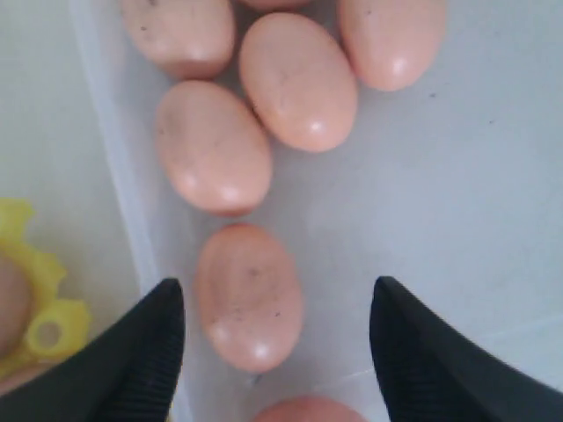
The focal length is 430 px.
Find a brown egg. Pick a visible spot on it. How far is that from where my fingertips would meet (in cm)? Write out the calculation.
Where the fingertips would meet: pixel (278, 307), depth ~ 12.0 cm
Brown egg: pixel (247, 283), depth ~ 16.0 cm
Ahead = object depth - fingertip depth = 16.0 - 12.0 = 4.0 cm
Right of the fingertips ~ -1.1 cm
Down from the fingertips ~ 0.2 cm
Distance = sqrt(ahead**2 + right**2 + down**2) = sqrt(4.0**2 + (-1.1)**2 + 0.2**2) = 4.2 cm
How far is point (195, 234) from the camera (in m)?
0.202
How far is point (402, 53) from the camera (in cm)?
16.0
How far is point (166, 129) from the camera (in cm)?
15.8
